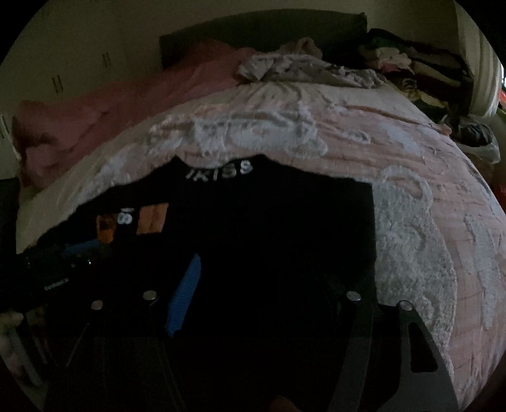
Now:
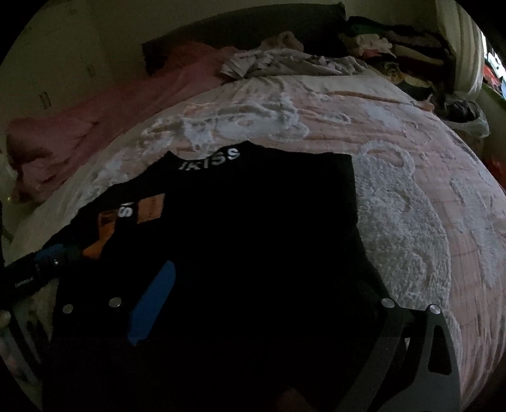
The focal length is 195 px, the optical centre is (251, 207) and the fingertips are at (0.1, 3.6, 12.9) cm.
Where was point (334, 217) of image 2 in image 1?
[351, 253]
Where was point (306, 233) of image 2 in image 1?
[320, 270]
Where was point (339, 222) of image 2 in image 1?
[355, 260]
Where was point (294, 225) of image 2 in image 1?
[308, 258]
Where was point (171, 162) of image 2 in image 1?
[178, 169]
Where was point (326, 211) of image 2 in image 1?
[343, 246]
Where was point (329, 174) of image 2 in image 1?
[348, 203]
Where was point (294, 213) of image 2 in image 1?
[309, 245]
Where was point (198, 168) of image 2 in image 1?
[206, 179]
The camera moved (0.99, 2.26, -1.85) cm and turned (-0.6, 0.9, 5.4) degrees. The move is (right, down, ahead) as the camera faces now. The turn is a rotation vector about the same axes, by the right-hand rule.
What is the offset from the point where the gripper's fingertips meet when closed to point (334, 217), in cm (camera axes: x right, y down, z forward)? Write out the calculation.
Match in image 1: (351, 253)
Lens distortion: too large to triangulate
Estimated depth ≈ 17.3 cm
Right of the camera ≈ 7.9 cm
Down from the camera ≈ 0.9 cm
Offset = (right, down, depth) − fingertips = (7.9, 0.9, 17.3) − (0.1, 3.6, 12.9) = (7.8, -2.7, 4.4) cm
Between the fingers? no
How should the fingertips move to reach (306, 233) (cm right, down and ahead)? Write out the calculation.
Match in image 1: (320, 270)
Lens distortion: too large to triangulate
Estimated depth ≈ 16.9 cm
Right of the camera = (x − centre x) × depth ÷ focal length = (306 − 251) × 16.9 ÷ 195 = 4.8 cm
Down from the camera = (y − centre y) × depth ÷ focal length = (233 − 207) × 16.9 ÷ 195 = 2.3 cm
Offset = (right, down, depth) − fingertips = (4.8, 2.3, 16.9) − (0.1, 3.6, 12.9) = (4.7, -1.3, 4.0) cm
Between the fingers? no
